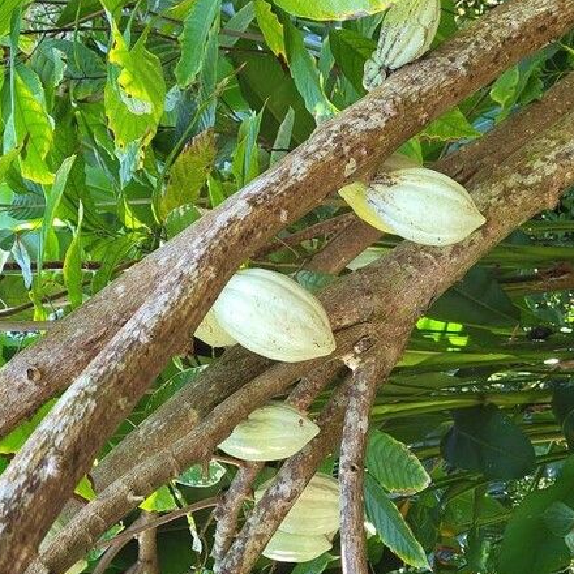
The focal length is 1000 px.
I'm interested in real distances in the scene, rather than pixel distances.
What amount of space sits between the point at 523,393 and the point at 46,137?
0.61 metres

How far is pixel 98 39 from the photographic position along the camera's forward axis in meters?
1.01

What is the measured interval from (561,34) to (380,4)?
135mm

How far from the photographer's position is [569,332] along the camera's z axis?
1636 mm

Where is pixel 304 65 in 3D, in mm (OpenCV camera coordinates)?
(13, -164, 744)

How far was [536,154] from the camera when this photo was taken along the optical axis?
2.19 feet

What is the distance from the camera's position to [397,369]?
3.12 feet

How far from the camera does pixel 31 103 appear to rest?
0.82m

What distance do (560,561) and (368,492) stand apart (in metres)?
0.25

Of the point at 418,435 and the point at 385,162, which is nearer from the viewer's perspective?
the point at 385,162

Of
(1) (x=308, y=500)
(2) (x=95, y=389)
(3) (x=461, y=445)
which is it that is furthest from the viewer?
(3) (x=461, y=445)

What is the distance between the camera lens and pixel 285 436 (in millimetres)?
620

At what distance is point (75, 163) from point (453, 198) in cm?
41

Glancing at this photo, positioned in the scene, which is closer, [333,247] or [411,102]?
[411,102]

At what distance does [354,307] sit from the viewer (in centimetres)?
63

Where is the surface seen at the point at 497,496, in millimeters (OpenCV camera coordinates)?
(373, 371, 1765)

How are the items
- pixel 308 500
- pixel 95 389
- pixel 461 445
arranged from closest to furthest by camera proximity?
pixel 95 389
pixel 308 500
pixel 461 445

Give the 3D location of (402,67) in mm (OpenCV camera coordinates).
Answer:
(72, -137, 625)

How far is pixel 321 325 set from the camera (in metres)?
0.59

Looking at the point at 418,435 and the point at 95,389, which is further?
the point at 418,435

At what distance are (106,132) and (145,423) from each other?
16.7 inches

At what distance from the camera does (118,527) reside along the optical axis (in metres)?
0.87

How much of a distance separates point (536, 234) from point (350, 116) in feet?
2.60
